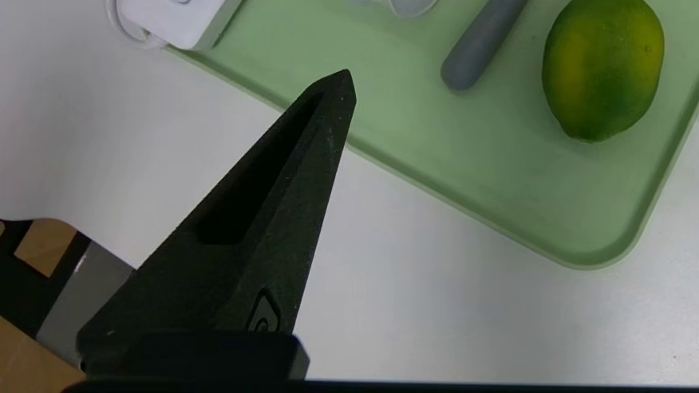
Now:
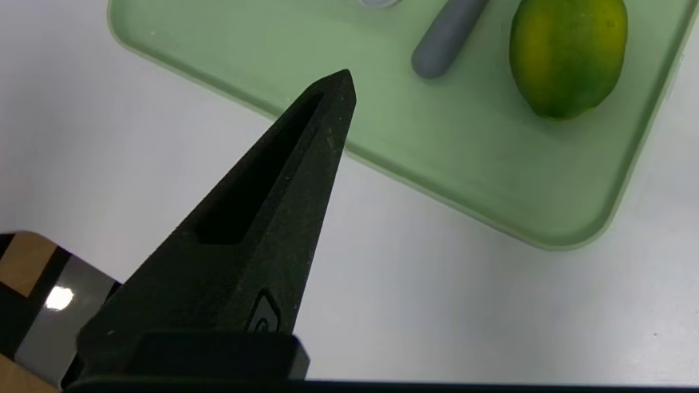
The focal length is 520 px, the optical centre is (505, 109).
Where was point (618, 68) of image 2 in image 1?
[653, 92]
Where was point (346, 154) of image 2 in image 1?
[372, 161]
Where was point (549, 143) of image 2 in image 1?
[577, 161]
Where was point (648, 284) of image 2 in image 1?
[670, 308]
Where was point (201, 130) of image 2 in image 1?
[228, 129]
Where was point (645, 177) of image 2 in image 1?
[672, 200]
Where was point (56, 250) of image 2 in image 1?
[76, 235]
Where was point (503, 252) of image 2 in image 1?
[525, 268]
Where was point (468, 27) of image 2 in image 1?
[500, 40]
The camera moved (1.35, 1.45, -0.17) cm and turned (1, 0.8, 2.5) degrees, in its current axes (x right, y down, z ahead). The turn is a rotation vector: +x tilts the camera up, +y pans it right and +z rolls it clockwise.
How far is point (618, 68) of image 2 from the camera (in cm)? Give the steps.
In image 1: (653, 92)
Lens distortion: small
Without the rotation = (653, 92) rotated by (-1, -0.8, -2.5) degrees = (644, 95)
Parallax in y = 95 - 68 = 27 px
Pixels from centre = 95 - 109 = -14 px
Depth = (focal length · move down - pixels from centre · move ahead) / parallax = (520 · 1.45 - (-14) · (-0.17)) / 27 = (754 - 2.38) / 27 = 751.62 / 27 = 27.8 cm
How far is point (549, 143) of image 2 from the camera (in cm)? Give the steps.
In image 1: (577, 161)
Lens distortion: small
Without the rotation = (577, 161) rotated by (-1, -0.8, -2.5) degrees = (572, 167)
Parallax in y = 167 - 143 = 24 px
Pixels from centre = 167 - 109 = 58 px
Depth = (focal length · move down - pixels from centre · move ahead) / parallax = (520 · 1.45 - 58 · (-0.17)) / 24 = (754 - (-9.86)) / 24 = 763.86 / 24 = 31.8 cm
